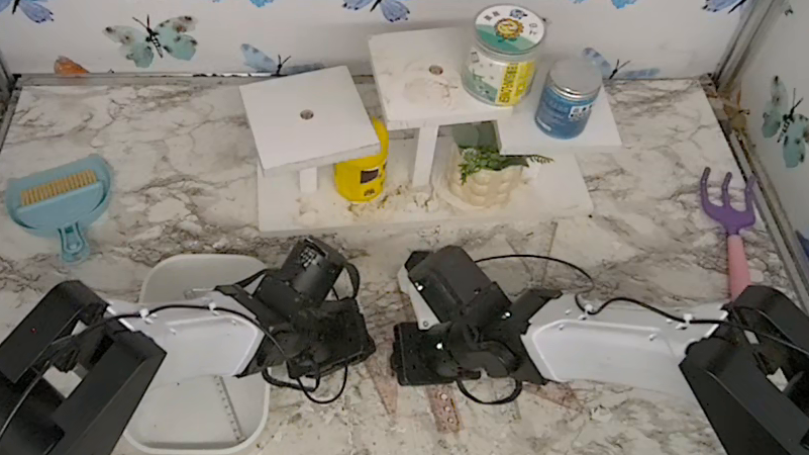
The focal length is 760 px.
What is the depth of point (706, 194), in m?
1.089
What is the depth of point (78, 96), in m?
1.228
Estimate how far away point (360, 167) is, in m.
1.003
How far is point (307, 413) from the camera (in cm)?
89.6
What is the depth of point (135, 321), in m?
0.544
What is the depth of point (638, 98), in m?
1.216
